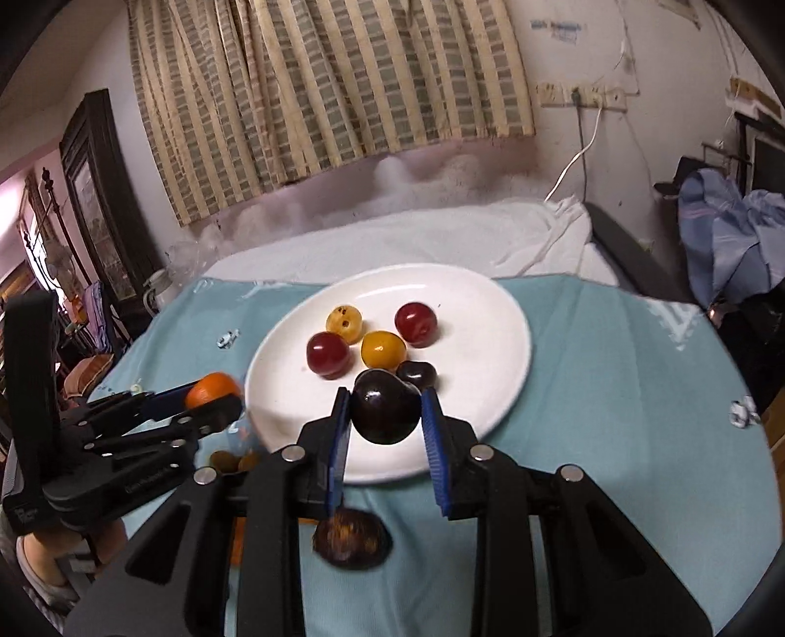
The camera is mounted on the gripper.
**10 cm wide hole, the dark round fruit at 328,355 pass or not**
Yes

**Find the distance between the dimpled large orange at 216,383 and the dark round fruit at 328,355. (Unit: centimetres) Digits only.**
10.9

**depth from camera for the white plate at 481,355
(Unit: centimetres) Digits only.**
25.0

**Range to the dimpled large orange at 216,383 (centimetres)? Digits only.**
17.0

